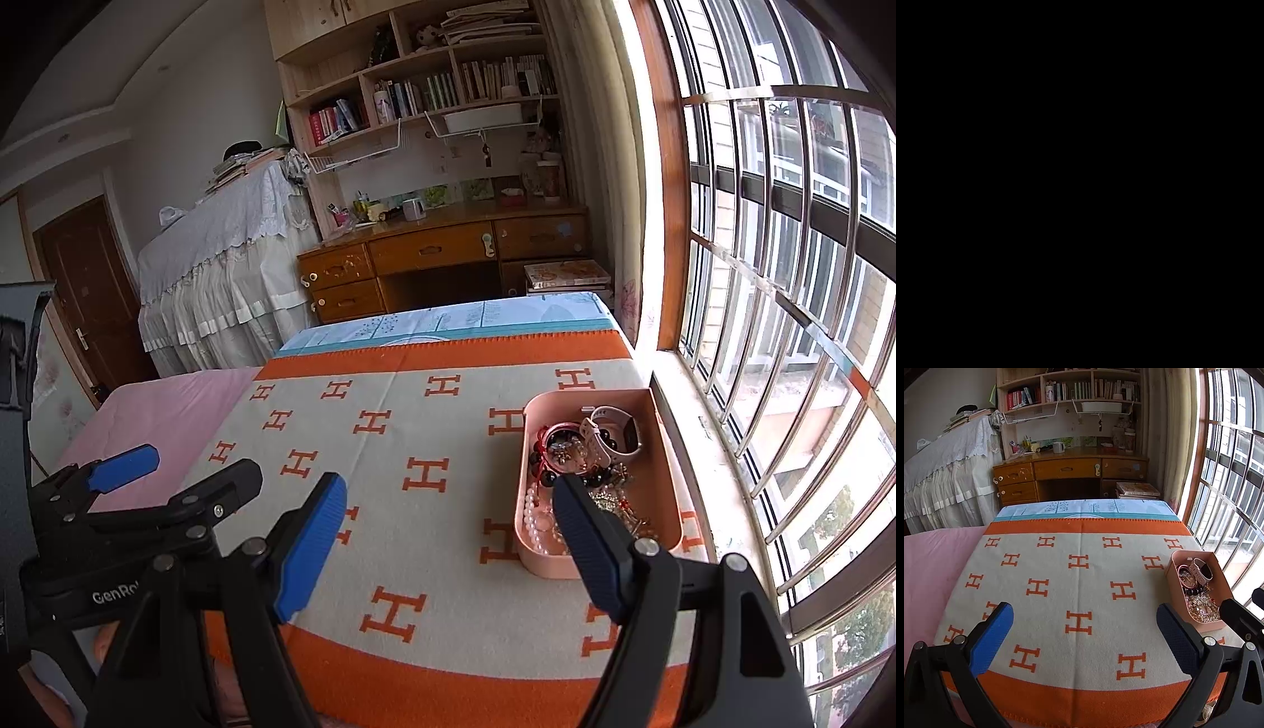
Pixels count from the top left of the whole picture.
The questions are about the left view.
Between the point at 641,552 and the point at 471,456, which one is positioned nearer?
the point at 641,552

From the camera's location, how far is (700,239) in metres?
0.66

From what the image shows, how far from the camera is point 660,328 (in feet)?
3.04

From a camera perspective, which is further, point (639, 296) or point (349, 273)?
point (349, 273)

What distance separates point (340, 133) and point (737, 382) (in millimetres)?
1791

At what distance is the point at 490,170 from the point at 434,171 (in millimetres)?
274

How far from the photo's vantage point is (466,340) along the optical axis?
54.5 cm

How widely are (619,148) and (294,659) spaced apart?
0.97 meters

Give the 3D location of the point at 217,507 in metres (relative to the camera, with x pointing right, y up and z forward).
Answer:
(-0.090, -0.048, 0.105)

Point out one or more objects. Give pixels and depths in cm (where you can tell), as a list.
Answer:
- tray (669, 465)
- barred window (783, 280)
- watch (613, 434): 32.6 cm
- pearl strand (530, 517)

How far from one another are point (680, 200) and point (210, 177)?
7.380 ft

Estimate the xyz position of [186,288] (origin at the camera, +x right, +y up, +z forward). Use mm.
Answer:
(-1462, 545, 1439)

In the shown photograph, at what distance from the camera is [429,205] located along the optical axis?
1.58 m

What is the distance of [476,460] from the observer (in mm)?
350

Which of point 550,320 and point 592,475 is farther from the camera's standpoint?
point 550,320

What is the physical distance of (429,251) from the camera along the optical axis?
1.22 meters

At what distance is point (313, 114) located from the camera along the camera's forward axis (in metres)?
1.20

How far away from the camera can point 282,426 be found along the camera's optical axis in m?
0.47
